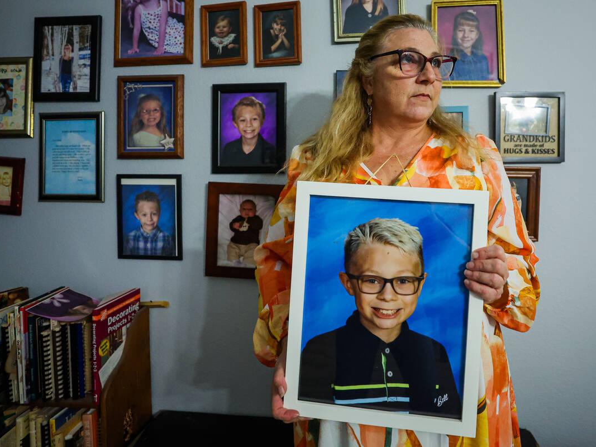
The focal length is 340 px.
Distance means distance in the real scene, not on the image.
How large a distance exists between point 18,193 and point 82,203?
0.26m

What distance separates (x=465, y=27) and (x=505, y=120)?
0.34 m

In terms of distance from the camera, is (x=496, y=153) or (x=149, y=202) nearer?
(x=496, y=153)

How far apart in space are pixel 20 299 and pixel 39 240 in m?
0.24

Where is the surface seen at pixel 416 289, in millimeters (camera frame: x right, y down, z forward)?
(215, 120, 623)

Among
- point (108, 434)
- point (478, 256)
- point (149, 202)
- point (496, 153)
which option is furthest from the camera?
point (149, 202)

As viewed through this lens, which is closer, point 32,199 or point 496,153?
point 496,153

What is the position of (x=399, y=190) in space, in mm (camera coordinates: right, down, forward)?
(188, -60, 632)

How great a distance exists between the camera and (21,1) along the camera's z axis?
1.33 m

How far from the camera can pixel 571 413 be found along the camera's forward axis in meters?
1.19

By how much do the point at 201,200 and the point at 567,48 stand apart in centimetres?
136

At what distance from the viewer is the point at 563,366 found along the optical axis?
3.90 feet

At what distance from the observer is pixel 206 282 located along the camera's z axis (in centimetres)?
129

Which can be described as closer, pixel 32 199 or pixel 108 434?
pixel 108 434

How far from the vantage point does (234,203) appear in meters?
1.25

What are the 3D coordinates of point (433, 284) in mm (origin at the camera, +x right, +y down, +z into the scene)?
(247, 111, 623)

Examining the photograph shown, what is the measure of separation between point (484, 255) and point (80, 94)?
4.76 ft

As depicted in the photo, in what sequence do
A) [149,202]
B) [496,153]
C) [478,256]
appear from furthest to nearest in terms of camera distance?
1. [149,202]
2. [496,153]
3. [478,256]

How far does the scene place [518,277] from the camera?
29.0 inches

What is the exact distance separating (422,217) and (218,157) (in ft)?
2.75

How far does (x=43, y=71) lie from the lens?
4.33ft

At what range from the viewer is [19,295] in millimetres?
1330

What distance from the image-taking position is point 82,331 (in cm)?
107
